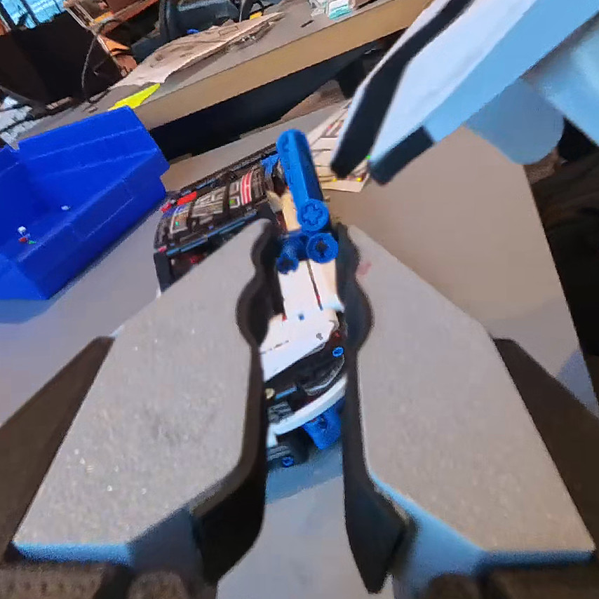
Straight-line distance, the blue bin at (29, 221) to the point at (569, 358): 75 cm.
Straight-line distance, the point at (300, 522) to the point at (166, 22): 89 cm.
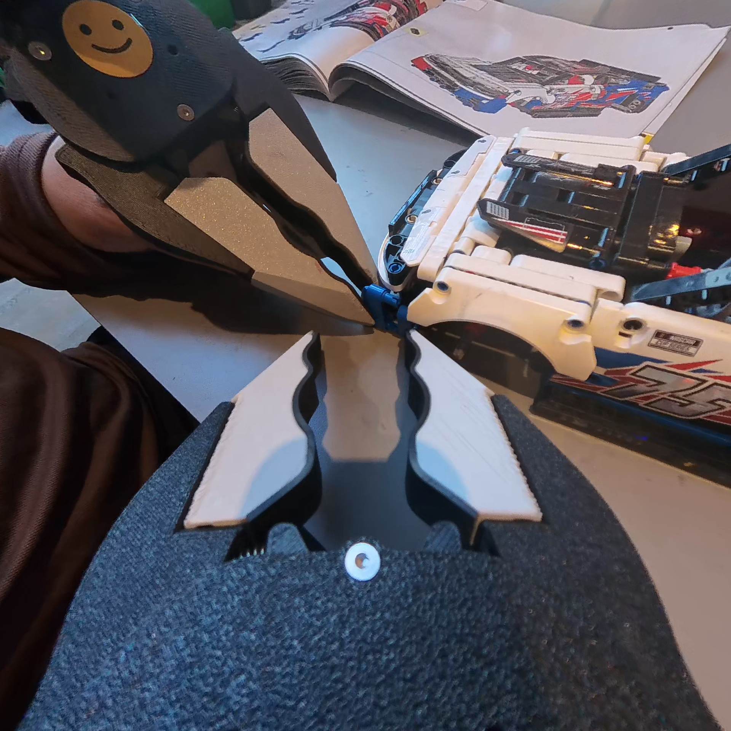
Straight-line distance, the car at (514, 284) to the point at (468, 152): 9 cm.
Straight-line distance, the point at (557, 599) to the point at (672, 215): 14 cm.
